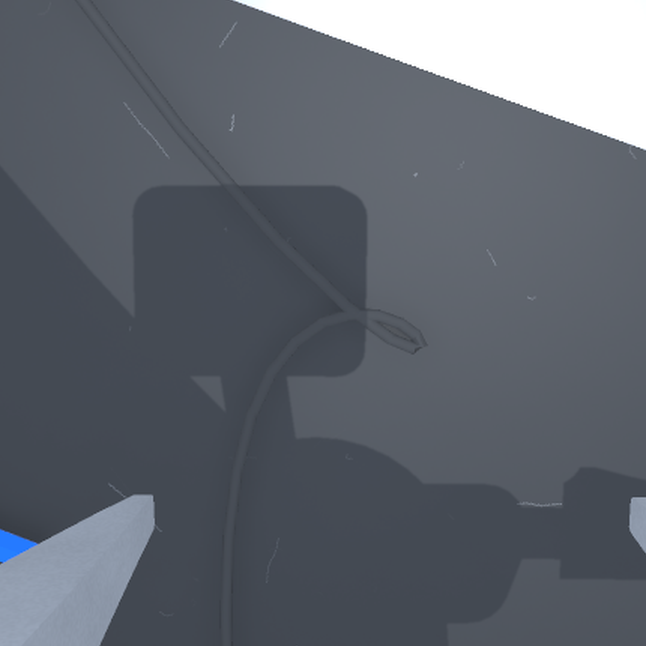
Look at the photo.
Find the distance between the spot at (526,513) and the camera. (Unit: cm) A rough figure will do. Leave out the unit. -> 18
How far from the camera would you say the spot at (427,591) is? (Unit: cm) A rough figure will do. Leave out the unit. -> 19
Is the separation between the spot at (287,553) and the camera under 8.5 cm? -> no
